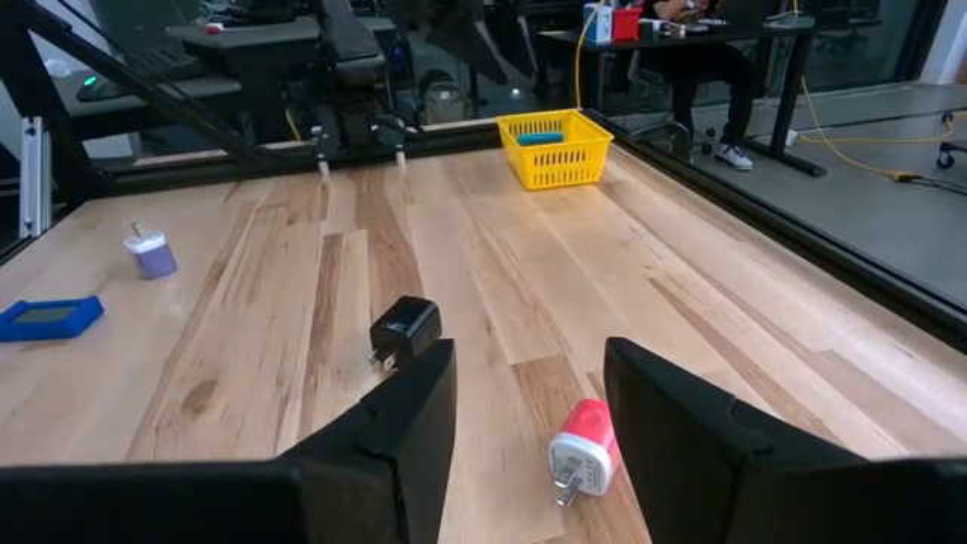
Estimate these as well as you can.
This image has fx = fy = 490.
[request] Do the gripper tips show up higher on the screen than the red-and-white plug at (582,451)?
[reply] yes
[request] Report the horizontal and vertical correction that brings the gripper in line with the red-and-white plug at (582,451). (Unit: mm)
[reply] 31 to the right, then 97 down
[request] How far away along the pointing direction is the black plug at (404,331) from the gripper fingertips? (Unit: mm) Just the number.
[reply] 180
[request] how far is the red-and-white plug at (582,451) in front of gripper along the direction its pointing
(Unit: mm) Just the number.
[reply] 82
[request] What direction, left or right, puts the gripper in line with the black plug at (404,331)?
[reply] left
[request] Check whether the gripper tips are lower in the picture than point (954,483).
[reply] no
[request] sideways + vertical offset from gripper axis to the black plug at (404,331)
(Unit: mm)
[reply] 66 to the left, then 87 down
